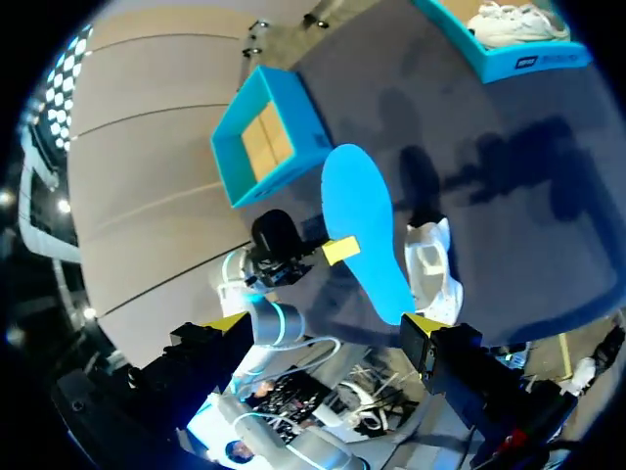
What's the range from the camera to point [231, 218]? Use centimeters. 169.0
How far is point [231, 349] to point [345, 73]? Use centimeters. 57.1
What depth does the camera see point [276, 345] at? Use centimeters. 40.5
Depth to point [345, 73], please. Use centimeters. 39.1
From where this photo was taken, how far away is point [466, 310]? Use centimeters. 42.3
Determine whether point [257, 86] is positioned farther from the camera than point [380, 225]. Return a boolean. True
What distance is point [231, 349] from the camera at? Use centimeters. 8.5
